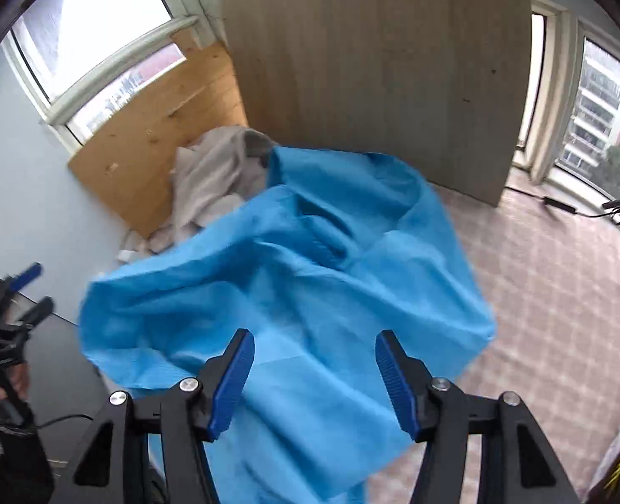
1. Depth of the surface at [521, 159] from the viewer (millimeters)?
316 mm
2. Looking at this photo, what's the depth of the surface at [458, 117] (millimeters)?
259 mm
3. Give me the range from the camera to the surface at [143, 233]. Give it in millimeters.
466 mm
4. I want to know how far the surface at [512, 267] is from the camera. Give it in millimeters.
241 mm
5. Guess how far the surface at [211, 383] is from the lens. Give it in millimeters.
74 mm
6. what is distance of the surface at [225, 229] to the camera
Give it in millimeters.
276 mm
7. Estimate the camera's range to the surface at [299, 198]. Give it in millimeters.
297 mm
